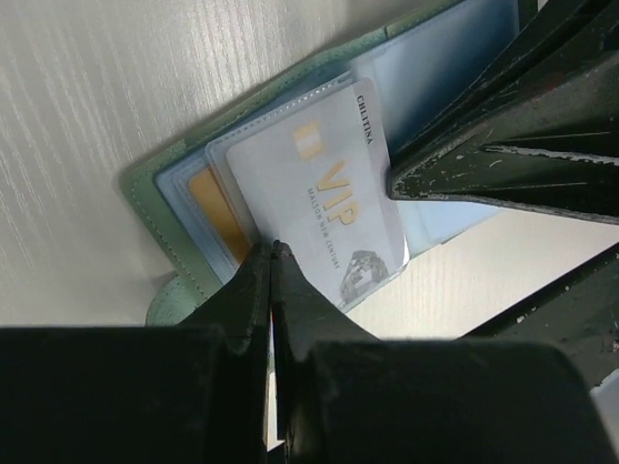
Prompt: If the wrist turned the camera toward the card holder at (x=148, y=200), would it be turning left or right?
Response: left

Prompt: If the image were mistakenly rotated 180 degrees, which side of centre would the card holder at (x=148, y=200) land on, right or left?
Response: right

